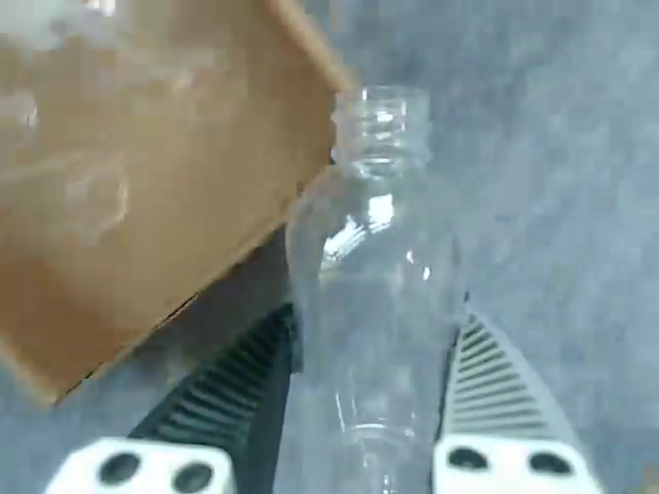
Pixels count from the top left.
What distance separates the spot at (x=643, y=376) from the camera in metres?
0.202
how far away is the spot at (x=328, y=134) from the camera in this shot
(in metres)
0.190
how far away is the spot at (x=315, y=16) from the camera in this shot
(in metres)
0.185
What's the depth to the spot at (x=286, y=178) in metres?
0.194
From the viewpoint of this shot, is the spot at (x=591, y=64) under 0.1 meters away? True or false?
false
